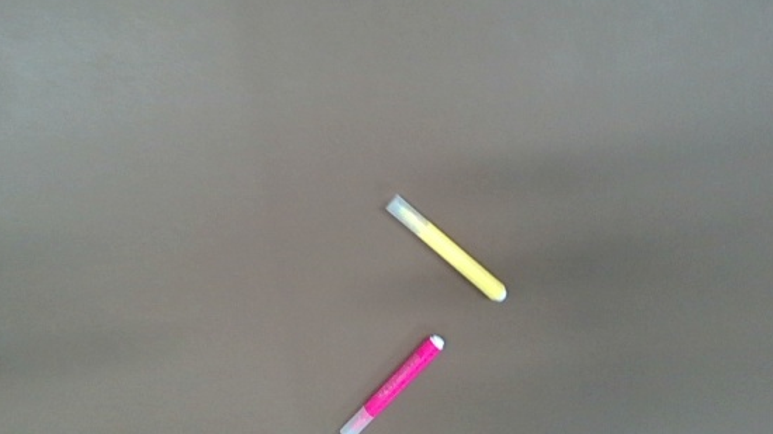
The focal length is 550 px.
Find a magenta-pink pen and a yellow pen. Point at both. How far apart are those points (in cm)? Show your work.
Magenta-pink pen: pixel (425, 353), depth ≈ 49.6 cm
Yellow pen: pixel (409, 217), depth ≈ 45.3 cm
Offset in the image plane ≈ 12.2 cm
Depth offset = 49.6 - 45.3 = 4.3 cm
Straight-line distance = √(offset in the image plane² + depth offset²) = √(12.2² + 4.3²) = 12.9 cm
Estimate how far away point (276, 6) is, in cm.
40.5
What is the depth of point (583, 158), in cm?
45.1
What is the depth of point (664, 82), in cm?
43.5
